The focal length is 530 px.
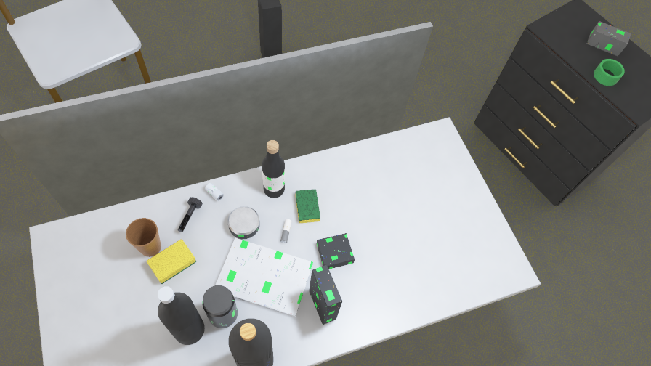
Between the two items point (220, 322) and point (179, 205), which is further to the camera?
point (179, 205)

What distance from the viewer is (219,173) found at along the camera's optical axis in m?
1.98

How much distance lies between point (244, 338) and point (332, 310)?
0.947 feet

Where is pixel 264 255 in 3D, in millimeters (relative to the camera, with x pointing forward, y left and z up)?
(1408, 160, -193)

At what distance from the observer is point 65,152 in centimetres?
157.9

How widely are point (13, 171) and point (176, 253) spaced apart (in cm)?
151.7

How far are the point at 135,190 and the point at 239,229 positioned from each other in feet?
2.14

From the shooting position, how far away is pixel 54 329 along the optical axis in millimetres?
1294

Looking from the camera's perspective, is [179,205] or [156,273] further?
[179,205]

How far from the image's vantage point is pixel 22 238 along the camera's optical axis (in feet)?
7.54

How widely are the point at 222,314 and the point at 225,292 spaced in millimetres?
49

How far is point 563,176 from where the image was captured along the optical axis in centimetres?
239.8

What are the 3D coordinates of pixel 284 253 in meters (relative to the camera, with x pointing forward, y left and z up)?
(1.415, 0.109, -0.188)

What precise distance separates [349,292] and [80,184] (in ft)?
3.20

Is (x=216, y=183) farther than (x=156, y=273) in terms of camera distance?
Yes

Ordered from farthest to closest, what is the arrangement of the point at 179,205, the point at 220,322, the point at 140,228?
the point at 179,205, the point at 140,228, the point at 220,322

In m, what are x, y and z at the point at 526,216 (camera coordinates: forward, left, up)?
(2.517, -0.950, -0.160)

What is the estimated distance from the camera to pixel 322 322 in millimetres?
1334

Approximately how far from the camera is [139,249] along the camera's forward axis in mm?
1328

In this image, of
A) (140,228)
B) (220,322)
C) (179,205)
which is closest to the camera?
(220,322)

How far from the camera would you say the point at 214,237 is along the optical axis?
4.708 feet

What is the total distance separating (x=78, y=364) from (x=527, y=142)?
2.05 m

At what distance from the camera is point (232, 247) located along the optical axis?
55.60 inches
